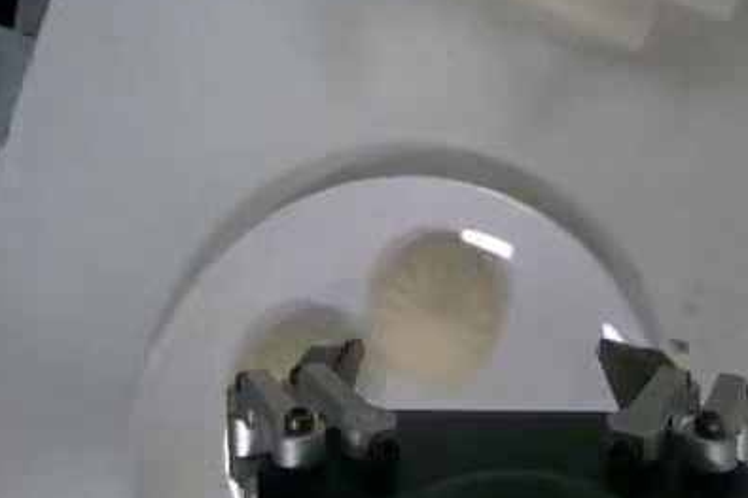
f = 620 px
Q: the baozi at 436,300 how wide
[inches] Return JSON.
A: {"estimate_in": 3.4}
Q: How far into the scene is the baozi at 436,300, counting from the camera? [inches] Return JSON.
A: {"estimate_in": 15.4}
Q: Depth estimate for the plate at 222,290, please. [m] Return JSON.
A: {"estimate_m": 0.359}
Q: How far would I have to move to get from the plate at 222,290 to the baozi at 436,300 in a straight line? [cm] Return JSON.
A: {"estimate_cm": 12.8}
